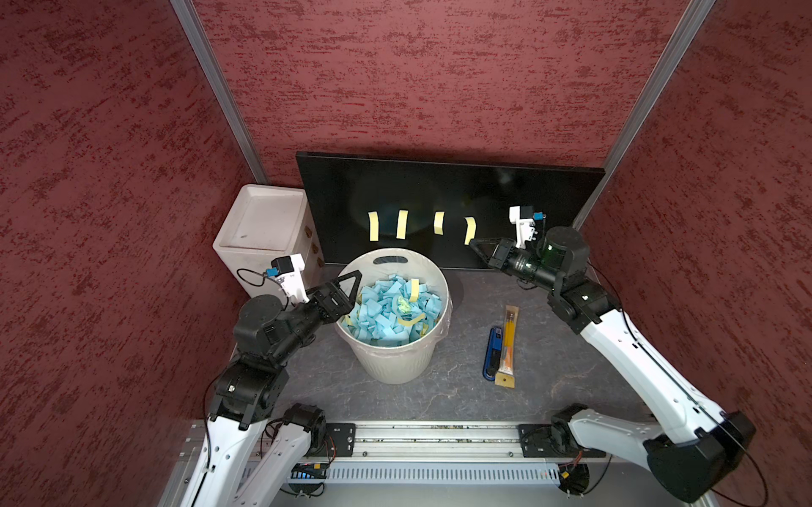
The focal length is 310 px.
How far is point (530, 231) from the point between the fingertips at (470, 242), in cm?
12.5
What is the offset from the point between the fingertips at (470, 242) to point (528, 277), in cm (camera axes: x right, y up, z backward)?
9.4, -7.0, 9.2
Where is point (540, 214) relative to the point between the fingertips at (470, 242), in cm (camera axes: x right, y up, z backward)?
12.8, 5.4, 6.3
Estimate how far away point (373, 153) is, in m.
1.012
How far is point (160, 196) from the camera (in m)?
0.671
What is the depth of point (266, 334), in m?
0.437
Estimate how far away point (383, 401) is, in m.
0.813
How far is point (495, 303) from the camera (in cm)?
100.7
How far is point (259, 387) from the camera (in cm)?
43.0
